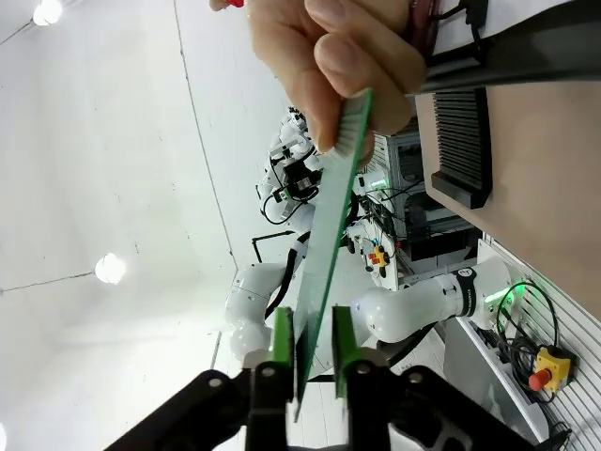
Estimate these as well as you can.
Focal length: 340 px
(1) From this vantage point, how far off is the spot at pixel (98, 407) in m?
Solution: 2.91
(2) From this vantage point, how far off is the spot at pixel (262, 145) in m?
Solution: 4.88
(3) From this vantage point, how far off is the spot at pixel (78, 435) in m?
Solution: 2.51
